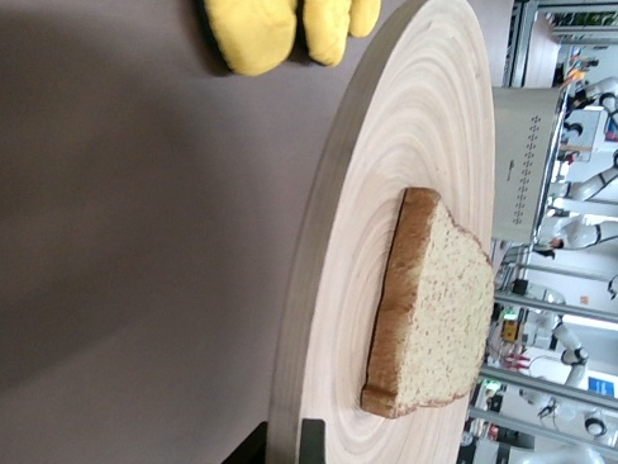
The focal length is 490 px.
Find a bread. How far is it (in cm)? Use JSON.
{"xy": [438, 306], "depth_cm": 24.5}
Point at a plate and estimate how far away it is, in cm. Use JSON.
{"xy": [413, 161], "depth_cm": 22.2}
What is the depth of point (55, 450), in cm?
22.9
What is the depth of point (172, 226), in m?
0.274
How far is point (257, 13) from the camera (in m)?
0.276
